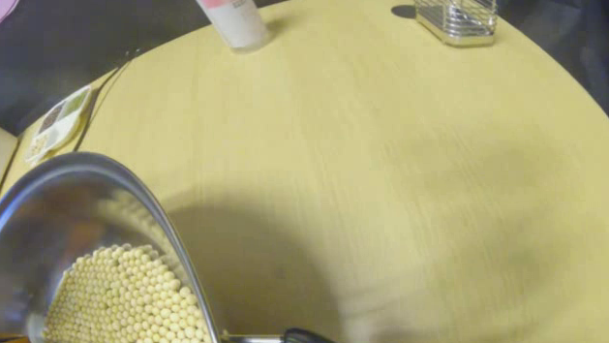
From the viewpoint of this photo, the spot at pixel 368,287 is 7.9 inches away.
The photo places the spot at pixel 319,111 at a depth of 12.0 inches.
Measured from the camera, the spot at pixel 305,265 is 8.7 inches away.
